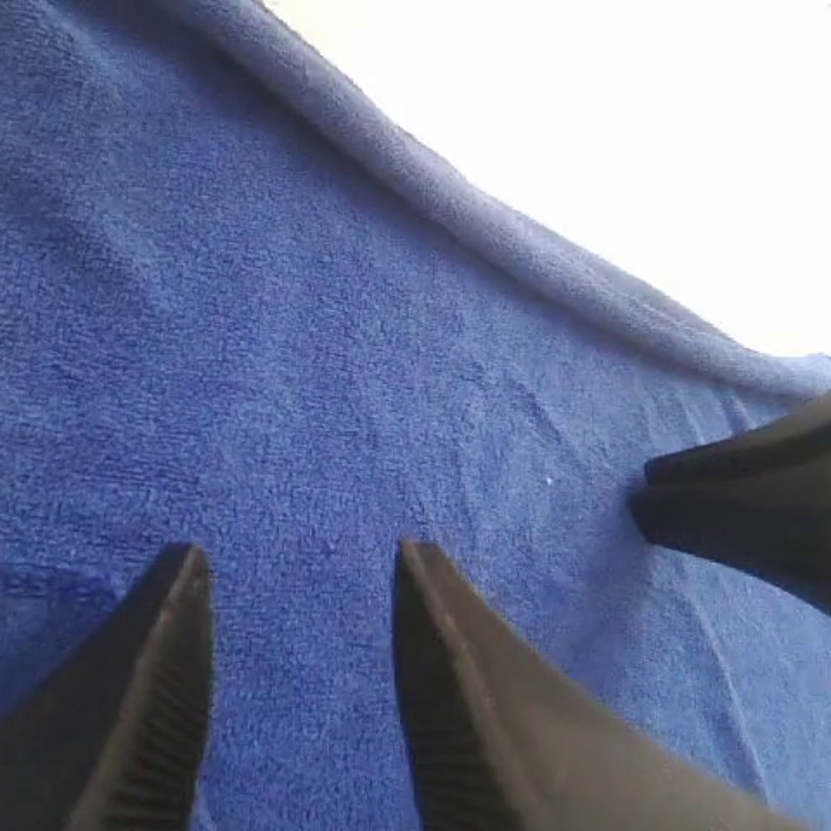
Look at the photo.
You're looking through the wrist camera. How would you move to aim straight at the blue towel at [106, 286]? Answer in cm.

Left 3.9cm, up 2.8cm.

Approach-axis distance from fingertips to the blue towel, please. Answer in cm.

6.9cm.

